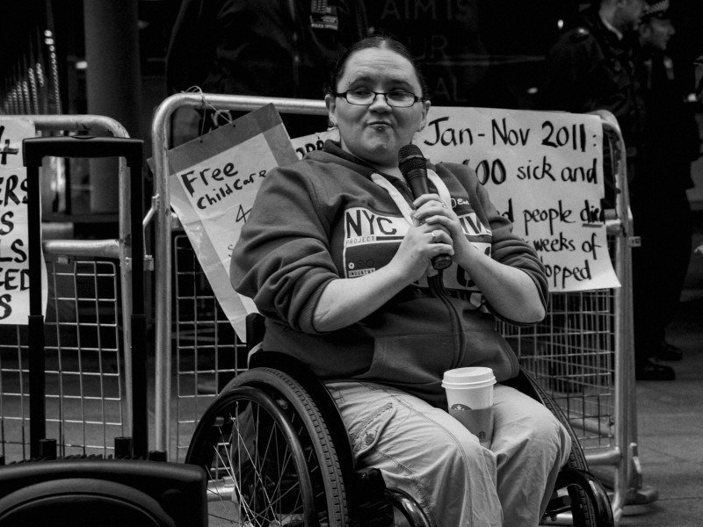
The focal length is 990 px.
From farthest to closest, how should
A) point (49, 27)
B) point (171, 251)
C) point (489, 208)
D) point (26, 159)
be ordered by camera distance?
point (49, 27) → point (171, 251) → point (489, 208) → point (26, 159)

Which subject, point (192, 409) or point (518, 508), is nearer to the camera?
point (518, 508)

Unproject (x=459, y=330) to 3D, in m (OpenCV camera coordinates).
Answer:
(0.26, 0.17, 2.44)

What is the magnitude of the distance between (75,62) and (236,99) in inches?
193

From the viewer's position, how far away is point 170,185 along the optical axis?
3099 mm

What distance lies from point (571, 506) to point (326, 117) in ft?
6.16

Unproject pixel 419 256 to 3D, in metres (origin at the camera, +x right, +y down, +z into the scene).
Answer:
(0.16, -0.02, 2.27)

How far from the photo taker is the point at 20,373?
3.31m

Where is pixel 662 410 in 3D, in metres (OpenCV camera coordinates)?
(1.65, 0.78, 5.28)

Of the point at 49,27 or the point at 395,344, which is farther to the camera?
the point at 49,27

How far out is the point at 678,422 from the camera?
16.5 feet

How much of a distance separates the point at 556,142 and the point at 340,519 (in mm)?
1891

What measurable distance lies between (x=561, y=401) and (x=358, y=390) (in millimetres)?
2172

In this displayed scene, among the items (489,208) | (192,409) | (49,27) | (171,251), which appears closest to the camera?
(489,208)

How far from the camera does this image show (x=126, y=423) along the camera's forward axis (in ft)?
10.7

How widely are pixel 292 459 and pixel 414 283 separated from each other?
0.52 meters

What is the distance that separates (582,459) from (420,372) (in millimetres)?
454

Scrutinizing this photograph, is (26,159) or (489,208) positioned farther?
(489,208)

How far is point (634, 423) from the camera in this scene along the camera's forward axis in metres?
3.68

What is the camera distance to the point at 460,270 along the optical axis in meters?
2.52

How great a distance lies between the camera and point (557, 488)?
8.07ft

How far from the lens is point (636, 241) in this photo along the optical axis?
3579 mm

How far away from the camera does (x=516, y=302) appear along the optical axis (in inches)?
98.2
